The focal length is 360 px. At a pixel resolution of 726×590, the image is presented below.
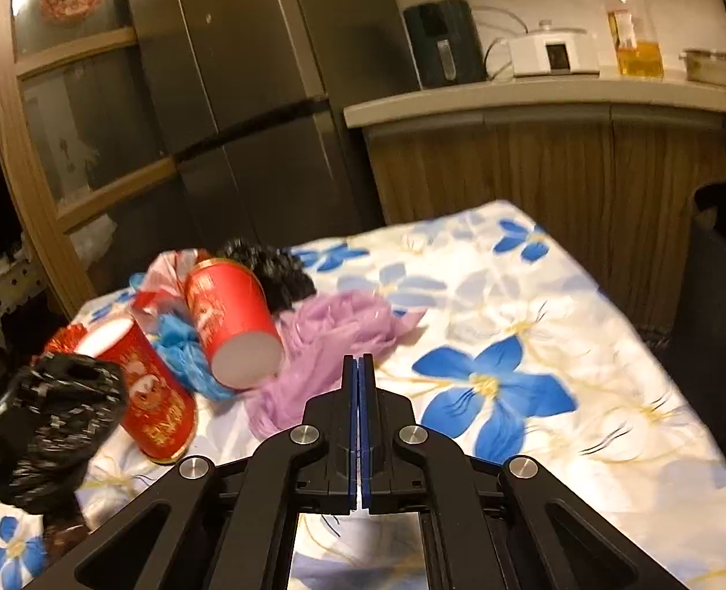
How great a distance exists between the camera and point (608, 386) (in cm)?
17.2

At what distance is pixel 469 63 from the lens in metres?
0.86

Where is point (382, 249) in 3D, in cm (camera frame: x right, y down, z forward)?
(2.3, -5.3, 41.6)

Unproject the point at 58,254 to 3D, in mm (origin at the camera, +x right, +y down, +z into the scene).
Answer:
(-997, -118, 826)

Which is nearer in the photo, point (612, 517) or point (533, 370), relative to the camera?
point (612, 517)

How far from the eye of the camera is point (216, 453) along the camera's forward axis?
0.19 m

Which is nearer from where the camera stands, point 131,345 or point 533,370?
point 131,345

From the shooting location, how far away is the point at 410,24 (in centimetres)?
86.6

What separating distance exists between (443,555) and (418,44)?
117.7cm

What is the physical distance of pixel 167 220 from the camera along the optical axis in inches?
48.56

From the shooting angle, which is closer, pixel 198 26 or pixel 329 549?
pixel 329 549

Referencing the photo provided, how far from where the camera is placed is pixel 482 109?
26.22 inches

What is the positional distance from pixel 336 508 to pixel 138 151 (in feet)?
4.82

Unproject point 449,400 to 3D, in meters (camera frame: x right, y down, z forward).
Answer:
(0.050, 0.061, 0.193)

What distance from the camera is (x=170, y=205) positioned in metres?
1.23

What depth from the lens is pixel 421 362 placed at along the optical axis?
22.4 centimetres

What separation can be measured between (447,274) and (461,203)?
0.55 metres

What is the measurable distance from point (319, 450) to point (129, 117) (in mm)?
1487

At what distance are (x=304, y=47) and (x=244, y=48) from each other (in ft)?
0.56

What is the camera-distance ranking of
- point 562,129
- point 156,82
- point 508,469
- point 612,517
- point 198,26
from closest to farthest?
point 508,469, point 612,517, point 562,129, point 198,26, point 156,82

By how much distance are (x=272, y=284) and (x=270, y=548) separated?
0.26 m

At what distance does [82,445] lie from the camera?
3.46 inches

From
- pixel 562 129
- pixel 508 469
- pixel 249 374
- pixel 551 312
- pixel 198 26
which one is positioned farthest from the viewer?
pixel 198 26
